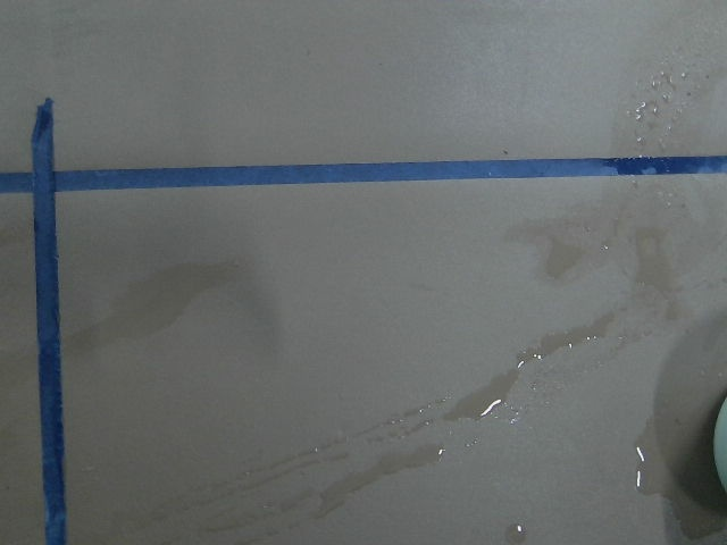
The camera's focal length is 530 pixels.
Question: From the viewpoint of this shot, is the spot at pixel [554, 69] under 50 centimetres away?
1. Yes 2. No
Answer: 1.

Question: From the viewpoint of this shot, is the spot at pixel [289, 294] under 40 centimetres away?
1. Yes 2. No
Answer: 1.

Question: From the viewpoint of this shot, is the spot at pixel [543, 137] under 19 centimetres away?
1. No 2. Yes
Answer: 1.

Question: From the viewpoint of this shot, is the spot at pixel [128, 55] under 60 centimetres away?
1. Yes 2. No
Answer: 1.

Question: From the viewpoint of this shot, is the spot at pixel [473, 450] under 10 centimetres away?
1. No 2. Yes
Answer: 1.

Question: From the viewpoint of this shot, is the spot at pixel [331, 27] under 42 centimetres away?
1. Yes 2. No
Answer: 1.

